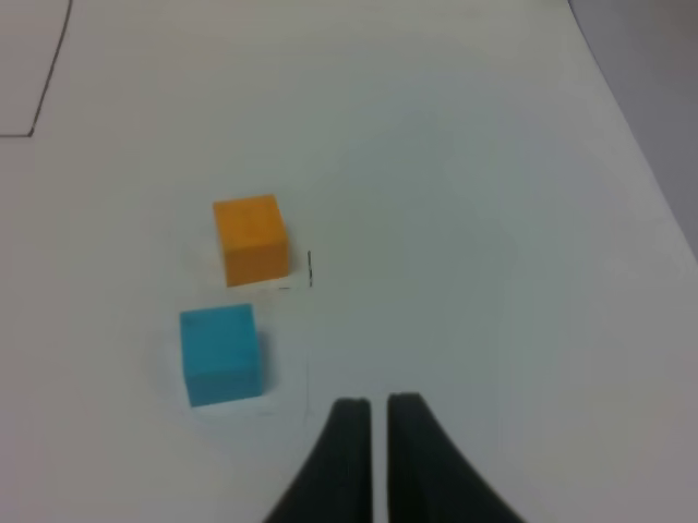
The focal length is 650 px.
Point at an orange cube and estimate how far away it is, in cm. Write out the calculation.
Location: (253, 239)
Edge pixels: (246, 198), (261, 281)
Apparent span = sqrt((261 - 246)^2 + (281 - 198)^2) = 84 px
Physical span: about 5.4 cm
Depth = focal length * physical span / apparent span = 650 * 5.4 / 84 = 41.8 cm
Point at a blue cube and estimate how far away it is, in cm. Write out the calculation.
Location: (224, 354)
Edge pixels: (214, 307), (228, 401)
Apparent span = sqrt((228 - 214)^2 + (401 - 307)^2) = 95 px
Physical span: about 5.4 cm
Depth = focal length * physical span / apparent span = 650 * 5.4 / 95 = 36.9 cm
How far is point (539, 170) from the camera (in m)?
0.515
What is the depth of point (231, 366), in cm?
35.4
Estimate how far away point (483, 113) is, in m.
0.557
